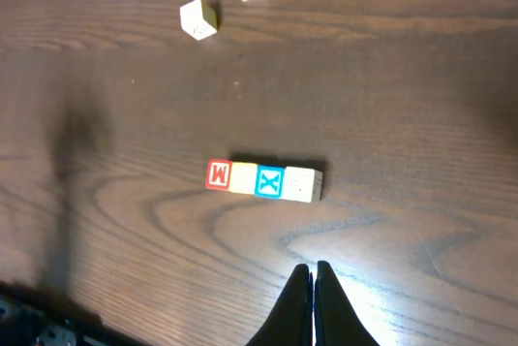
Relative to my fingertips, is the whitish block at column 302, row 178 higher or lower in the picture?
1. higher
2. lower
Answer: 1
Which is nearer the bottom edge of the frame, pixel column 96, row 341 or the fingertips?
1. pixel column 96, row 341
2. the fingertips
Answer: 1
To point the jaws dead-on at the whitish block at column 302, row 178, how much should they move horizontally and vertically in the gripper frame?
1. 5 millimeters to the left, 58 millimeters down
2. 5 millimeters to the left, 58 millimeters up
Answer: 1
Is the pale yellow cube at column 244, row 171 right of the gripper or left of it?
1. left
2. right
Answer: 1
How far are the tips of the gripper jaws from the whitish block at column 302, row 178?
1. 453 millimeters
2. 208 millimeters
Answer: 2
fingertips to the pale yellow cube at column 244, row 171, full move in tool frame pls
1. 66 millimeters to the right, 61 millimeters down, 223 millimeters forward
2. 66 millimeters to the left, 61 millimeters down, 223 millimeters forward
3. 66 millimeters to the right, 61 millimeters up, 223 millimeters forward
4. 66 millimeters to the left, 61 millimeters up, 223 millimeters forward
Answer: 2
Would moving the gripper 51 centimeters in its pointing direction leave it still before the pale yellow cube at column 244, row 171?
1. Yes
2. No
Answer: 2
